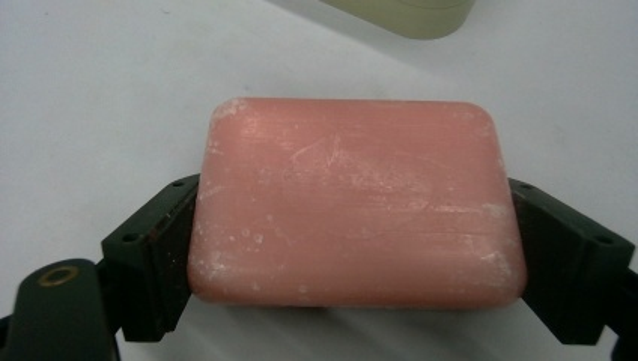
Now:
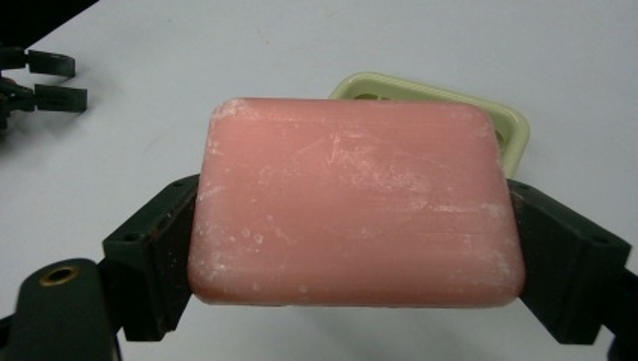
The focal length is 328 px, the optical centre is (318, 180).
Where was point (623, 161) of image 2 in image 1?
out of view
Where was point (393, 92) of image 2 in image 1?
out of view
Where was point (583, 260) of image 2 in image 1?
on the gripper
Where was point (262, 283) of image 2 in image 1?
moved
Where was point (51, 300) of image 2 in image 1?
on the gripper
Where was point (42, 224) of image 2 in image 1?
out of view
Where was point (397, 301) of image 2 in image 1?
on the gripper
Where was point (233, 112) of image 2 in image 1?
moved
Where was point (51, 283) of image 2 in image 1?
on the gripper
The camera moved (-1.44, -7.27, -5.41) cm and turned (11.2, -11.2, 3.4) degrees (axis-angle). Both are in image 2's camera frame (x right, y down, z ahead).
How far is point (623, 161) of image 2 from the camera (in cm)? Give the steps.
Same point in image 1: out of view, so can't triangulate
Depth by eye ≈ 19.1 cm
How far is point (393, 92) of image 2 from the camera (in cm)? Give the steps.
Same point in image 1: out of view, so can't triangulate
Depth by eye ≈ 22.3 cm
